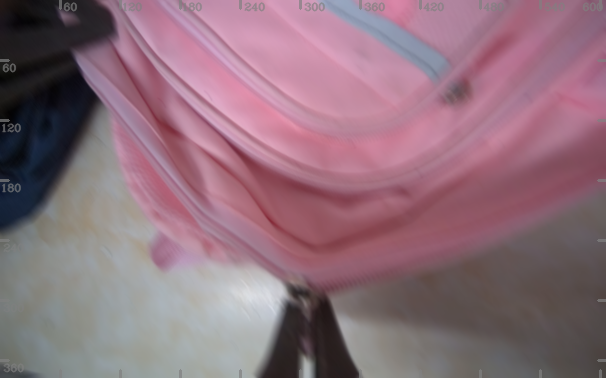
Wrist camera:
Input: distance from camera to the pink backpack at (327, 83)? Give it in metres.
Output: 0.105 m
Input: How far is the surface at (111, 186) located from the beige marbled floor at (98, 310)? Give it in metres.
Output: 0.105 m
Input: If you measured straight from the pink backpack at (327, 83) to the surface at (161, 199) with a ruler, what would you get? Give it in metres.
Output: 0.106 m
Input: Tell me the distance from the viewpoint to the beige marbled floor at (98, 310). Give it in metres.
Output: 0.190 m
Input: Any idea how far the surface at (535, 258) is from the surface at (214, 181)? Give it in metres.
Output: 0.187 m
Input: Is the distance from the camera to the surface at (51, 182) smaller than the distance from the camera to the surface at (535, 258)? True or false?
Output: false
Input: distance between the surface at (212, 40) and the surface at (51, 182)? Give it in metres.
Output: 0.230 m
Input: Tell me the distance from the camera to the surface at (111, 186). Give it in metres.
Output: 0.200 m
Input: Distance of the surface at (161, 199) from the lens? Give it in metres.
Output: 0.117 m
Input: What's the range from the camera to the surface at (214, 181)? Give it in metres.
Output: 0.107 m
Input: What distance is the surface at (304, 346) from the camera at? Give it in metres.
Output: 0.074 m
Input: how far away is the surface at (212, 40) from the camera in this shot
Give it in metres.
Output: 0.113 m
